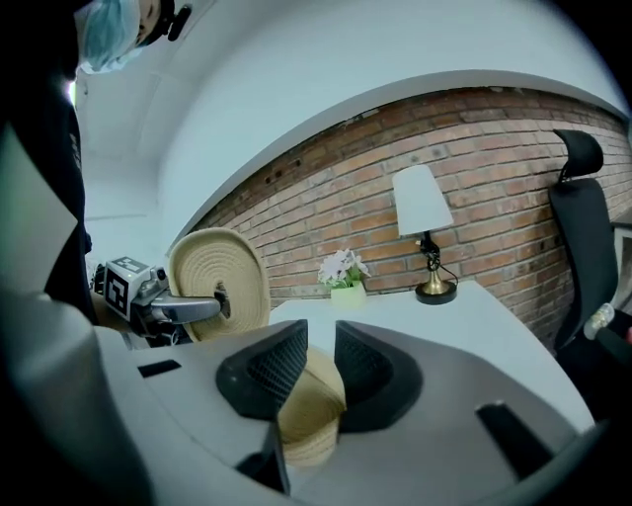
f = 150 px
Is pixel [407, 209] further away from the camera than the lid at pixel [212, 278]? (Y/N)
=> Y
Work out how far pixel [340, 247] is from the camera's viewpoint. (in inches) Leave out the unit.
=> 23.5
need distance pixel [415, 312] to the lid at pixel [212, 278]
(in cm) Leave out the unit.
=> 47.4
